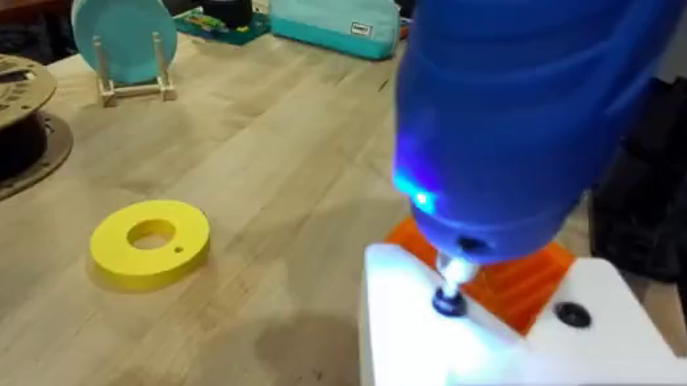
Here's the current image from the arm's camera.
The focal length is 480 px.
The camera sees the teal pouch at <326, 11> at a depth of 30.2 inches.
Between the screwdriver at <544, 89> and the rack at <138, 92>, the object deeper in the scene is the rack.
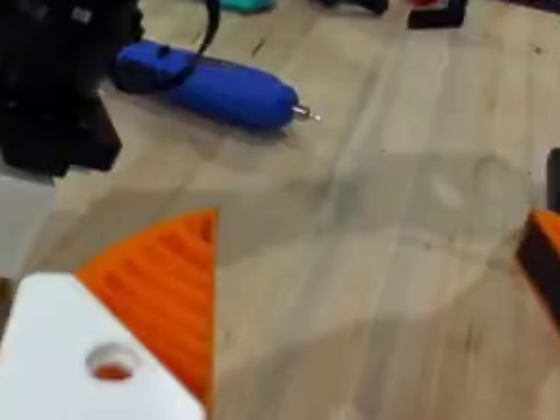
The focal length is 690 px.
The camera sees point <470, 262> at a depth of 18.6 inches.
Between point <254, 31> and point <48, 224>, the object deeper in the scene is point <254, 31>.
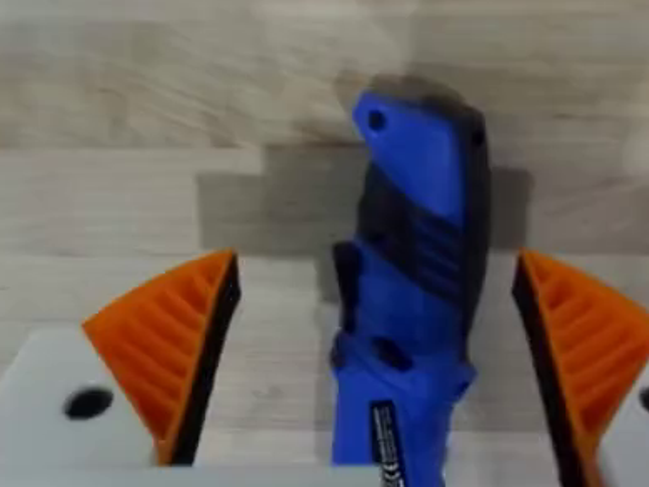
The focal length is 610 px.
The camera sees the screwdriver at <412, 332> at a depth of 8.6 inches.
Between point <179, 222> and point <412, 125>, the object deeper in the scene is point <179, 222>.
